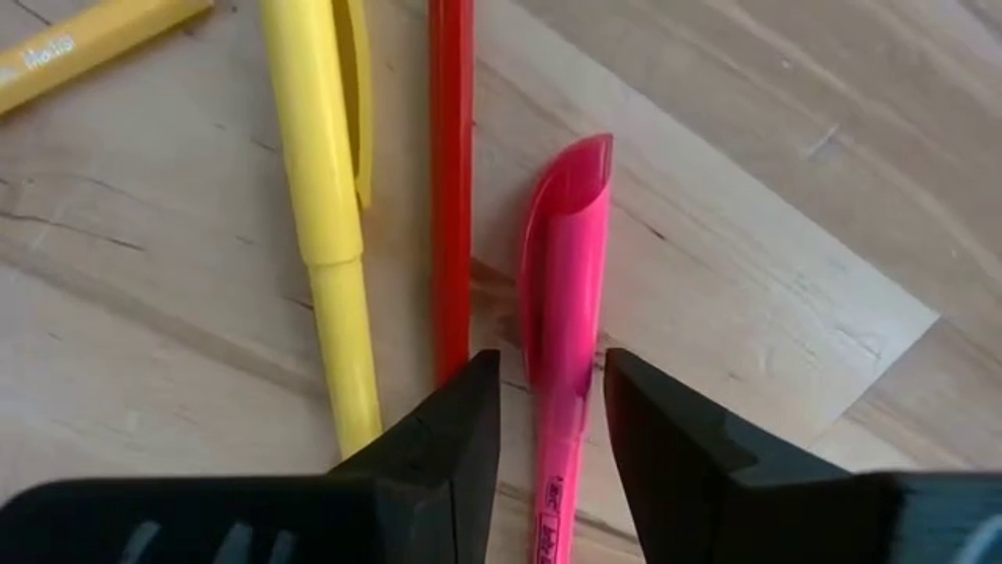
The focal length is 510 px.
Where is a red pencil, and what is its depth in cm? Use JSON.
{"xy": [454, 202], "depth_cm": 9.8}
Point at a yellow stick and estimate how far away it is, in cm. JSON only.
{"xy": [82, 41], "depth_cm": 8.3}
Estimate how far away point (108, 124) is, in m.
0.091
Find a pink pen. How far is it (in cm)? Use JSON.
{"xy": [561, 267], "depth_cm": 9.9}
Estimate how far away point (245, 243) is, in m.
0.101
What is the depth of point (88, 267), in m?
0.101
